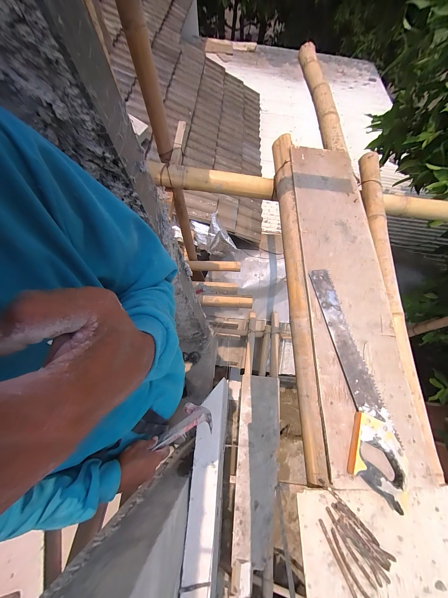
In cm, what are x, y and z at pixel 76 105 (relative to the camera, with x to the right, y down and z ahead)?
(-16.0, -20.9, 23.0)

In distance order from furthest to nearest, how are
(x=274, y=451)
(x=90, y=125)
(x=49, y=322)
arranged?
(x=274, y=451), (x=90, y=125), (x=49, y=322)

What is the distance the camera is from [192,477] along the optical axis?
0.615 m

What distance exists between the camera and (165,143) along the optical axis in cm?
96.7

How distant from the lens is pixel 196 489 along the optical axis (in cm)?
60.7

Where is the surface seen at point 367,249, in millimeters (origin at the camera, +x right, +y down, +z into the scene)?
(436, -151, 647)

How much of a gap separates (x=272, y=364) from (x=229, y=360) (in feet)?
1.689

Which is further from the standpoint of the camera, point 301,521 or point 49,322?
point 301,521

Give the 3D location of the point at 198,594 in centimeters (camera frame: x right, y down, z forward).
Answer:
(-6.2, 72.5, 52.2)

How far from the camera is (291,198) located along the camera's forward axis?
717mm

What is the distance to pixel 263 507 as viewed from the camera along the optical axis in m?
1.833

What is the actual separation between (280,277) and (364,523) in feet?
6.812

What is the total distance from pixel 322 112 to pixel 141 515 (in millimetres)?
1510

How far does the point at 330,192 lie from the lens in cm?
72.7

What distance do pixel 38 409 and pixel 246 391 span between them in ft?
7.670

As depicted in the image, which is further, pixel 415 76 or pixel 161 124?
pixel 415 76

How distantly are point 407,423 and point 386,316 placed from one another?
25.5 cm

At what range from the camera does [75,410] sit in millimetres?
94

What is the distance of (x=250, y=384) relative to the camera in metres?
2.248

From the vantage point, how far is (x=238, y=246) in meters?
2.167

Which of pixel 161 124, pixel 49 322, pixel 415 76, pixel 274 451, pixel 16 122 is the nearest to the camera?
pixel 49 322

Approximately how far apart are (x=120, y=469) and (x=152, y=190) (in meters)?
0.518

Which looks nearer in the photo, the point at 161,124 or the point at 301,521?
the point at 301,521
